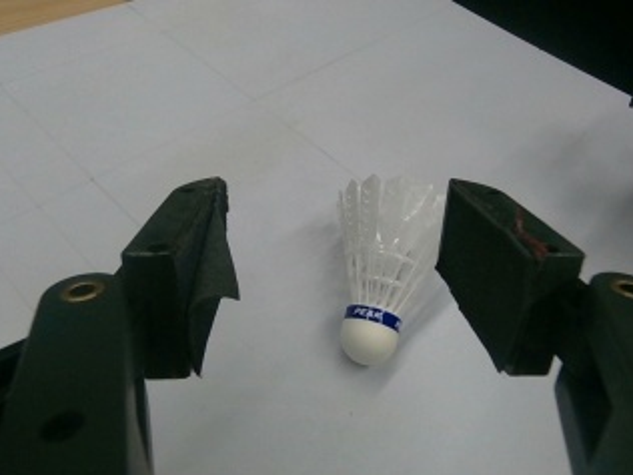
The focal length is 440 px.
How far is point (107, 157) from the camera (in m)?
0.248
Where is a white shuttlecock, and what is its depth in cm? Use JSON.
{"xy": [393, 209], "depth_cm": 19.3}
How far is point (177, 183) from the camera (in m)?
0.245
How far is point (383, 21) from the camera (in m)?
0.403
